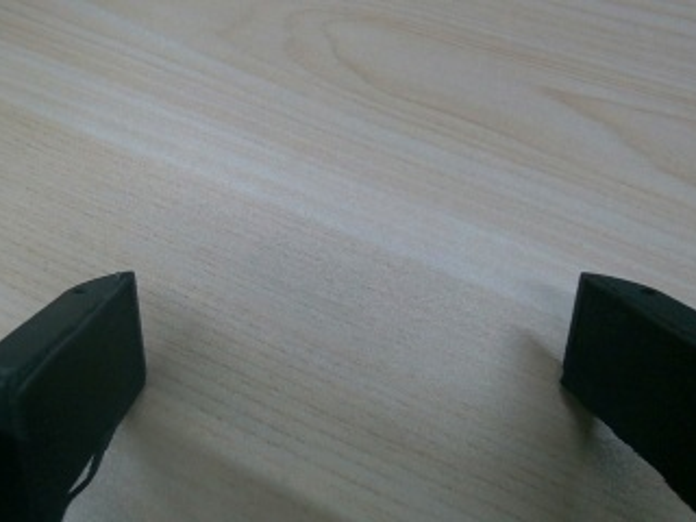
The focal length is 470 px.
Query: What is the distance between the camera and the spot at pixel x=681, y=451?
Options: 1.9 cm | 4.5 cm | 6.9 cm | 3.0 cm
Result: 6.9 cm
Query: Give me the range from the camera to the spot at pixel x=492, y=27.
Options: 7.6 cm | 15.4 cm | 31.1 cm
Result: 15.4 cm
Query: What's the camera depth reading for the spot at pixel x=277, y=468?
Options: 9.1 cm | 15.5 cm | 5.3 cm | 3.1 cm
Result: 9.1 cm
